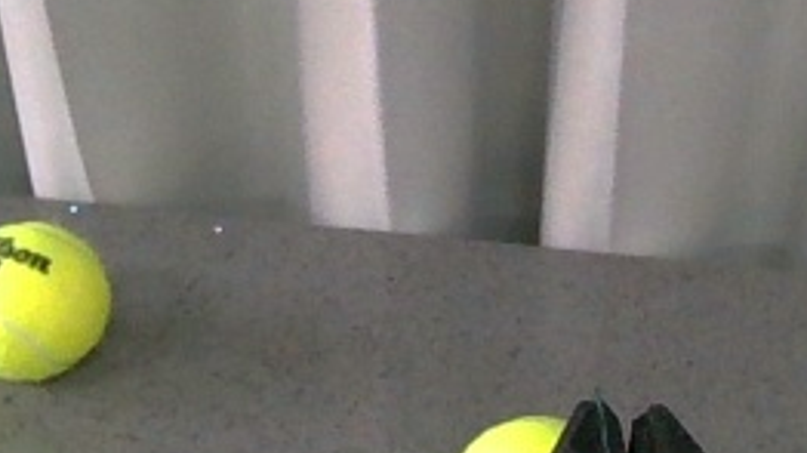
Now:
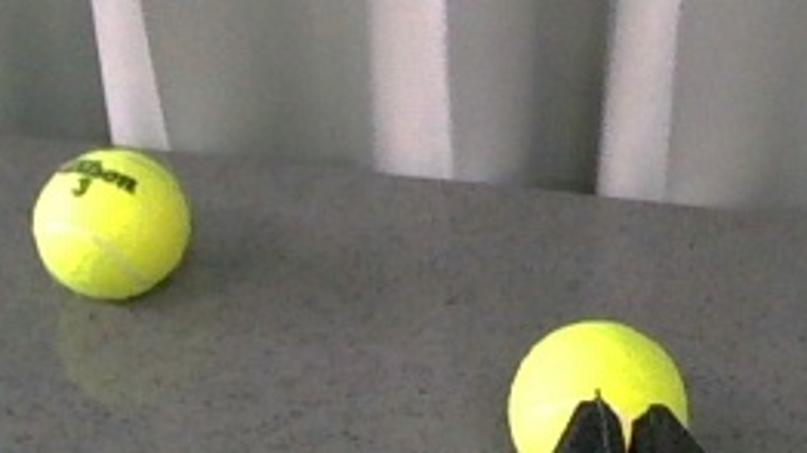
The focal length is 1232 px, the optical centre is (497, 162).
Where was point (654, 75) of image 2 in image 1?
[597, 127]
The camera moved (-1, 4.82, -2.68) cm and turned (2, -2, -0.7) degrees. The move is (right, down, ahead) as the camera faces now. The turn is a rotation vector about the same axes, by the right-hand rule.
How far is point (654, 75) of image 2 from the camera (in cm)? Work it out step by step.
In image 1: (597, 127)
Lens distortion: small
With the camera's turn undone = (597, 127) rotated by (-2, 2, 0.7) degrees = (641, 171)
Disparity in y = 171 − 75 = 96 px
Pixels from centre = 171 − 162 = 9 px
Depth = (focal length × move down − pixels from centre × move ahead) ÷ disparity = (1232 × 4.82 − 9 × (-2.68)) ÷ 96 = (5938.24 − (-24.12)) ÷ 96 = 5962.36 ÷ 96 = 62.1 cm
